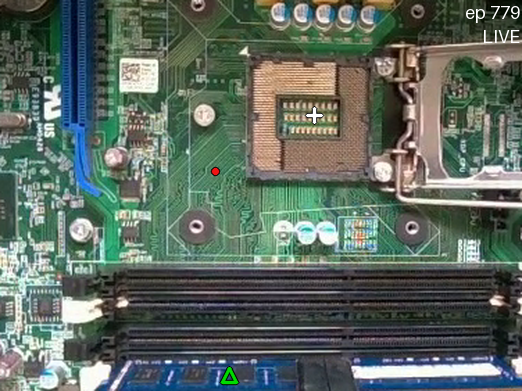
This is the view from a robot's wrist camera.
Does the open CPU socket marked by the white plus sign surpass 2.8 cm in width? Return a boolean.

True

